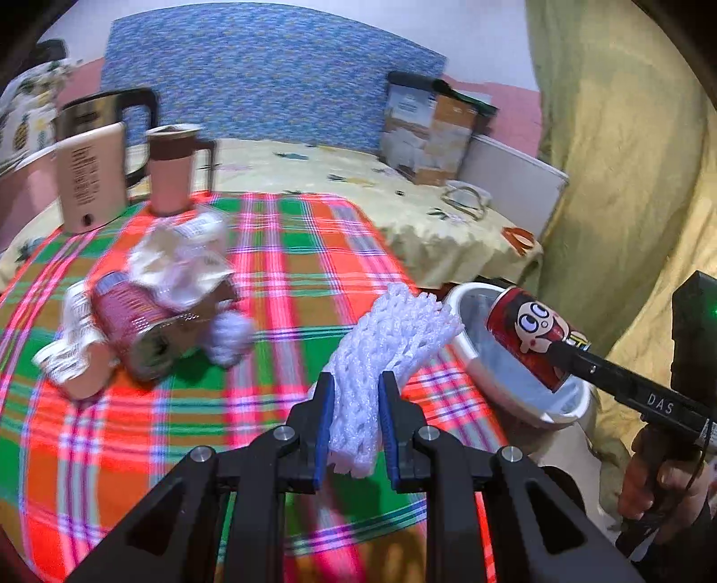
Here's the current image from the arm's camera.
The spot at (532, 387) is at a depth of 34 cm.
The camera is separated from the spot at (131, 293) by 15 cm.
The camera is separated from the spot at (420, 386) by 22 cm.
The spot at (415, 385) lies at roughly 22 cm from the camera.
